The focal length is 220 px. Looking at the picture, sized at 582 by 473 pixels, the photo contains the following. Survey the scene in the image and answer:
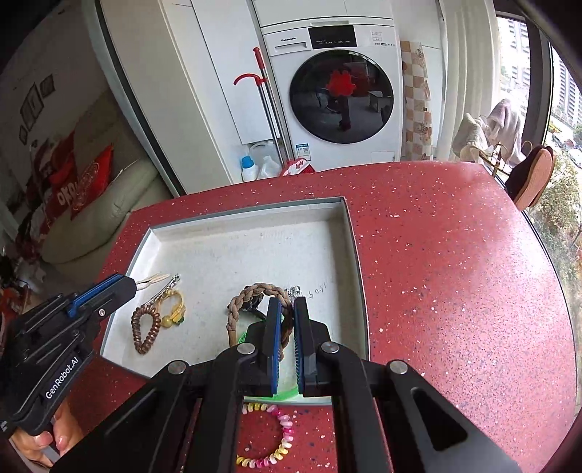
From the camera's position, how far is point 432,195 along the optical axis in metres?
0.27

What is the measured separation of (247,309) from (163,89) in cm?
87.5

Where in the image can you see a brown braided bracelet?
(251,295)

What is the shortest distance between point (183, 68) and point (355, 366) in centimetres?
91.3

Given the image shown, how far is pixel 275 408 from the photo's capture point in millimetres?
152

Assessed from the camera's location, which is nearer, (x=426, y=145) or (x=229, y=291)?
(x=229, y=291)

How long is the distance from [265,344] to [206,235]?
257mm

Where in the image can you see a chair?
[531, 174]

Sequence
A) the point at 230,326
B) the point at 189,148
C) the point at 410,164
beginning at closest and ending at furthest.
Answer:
the point at 230,326, the point at 410,164, the point at 189,148

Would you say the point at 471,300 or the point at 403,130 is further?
the point at 403,130

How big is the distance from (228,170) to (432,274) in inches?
36.07

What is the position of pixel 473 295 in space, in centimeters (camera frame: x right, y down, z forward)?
(19.8, 5.0, 17.0)

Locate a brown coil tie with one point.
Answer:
(145, 327)

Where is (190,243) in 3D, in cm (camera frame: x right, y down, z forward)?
(-13.7, -0.6, 30.5)

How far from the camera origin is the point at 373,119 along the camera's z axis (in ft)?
2.97

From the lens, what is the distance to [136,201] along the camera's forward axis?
31.22 inches

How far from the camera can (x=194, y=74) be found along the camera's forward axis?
0.61 metres

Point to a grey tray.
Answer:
(351,254)

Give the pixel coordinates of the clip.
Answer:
[152,280]

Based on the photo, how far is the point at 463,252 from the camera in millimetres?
202

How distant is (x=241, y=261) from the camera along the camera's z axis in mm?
263

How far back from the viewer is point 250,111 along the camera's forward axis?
96.8cm
